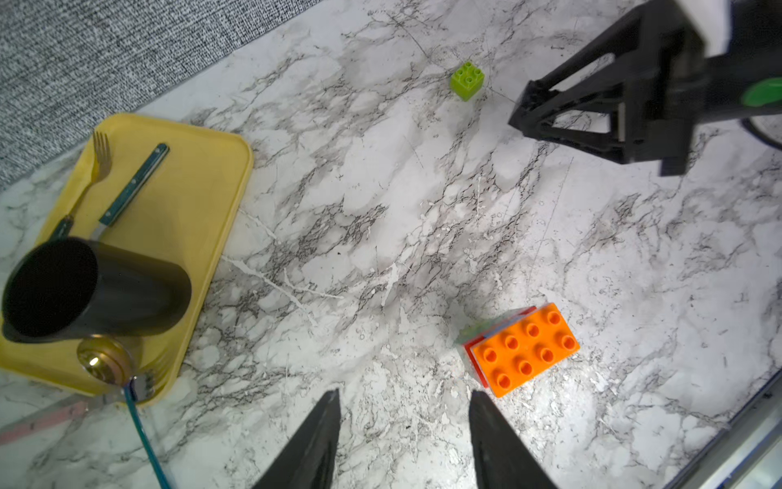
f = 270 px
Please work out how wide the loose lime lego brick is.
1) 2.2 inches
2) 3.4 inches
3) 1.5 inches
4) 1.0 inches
3
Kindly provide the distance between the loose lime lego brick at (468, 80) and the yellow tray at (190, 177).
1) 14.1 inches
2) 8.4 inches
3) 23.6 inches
1
